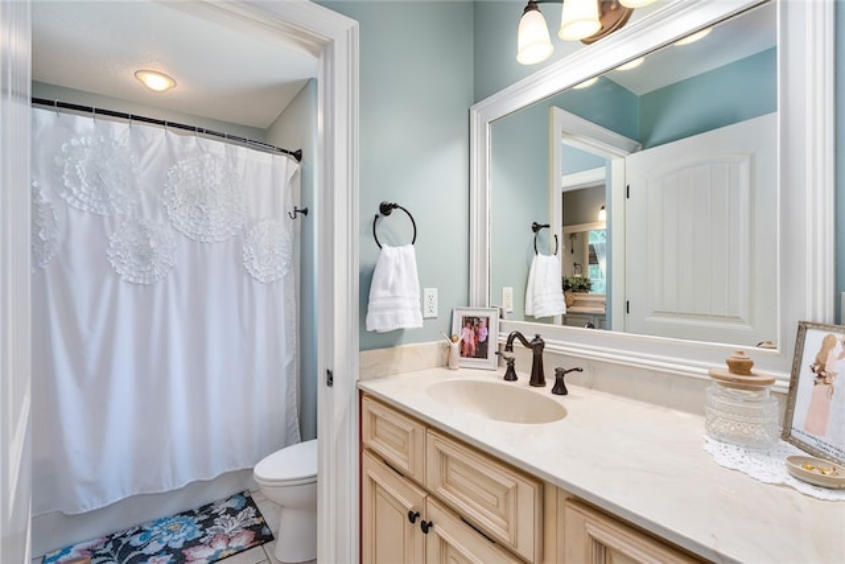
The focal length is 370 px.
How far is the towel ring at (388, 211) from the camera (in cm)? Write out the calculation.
Edges: (381, 202), (381, 249)
Actual size: about 17.6 cm
Apparent size = 249 - 202 = 47 px
Depth = focal length * actual size / apparent size = 370 * 17.6 / 47 = 138.6 cm
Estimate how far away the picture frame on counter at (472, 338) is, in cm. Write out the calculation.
Edges: (475, 307), (475, 368)
Actual size: about 25.2 cm
Apparent size = 368 - 307 = 61 px
Depth = focal length * actual size / apparent size = 370 * 25.2 / 61 = 152.9 cm
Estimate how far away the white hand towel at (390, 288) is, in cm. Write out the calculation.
Edges: (386, 244), (388, 332)
Actual size: about 31.5 cm
Apparent size = sqrt((388 - 386)^2 + (332 - 244)^2) = 88 px
Depth = focal length * actual size / apparent size = 370 * 31.5 / 88 = 132.4 cm
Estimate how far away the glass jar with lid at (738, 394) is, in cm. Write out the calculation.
Edges: (741, 351), (741, 447)
Actual size: about 20.3 cm
Apparent size = 447 - 351 = 96 px
Depth = focal length * actual size / apparent size = 370 * 20.3 / 96 = 78.2 cm
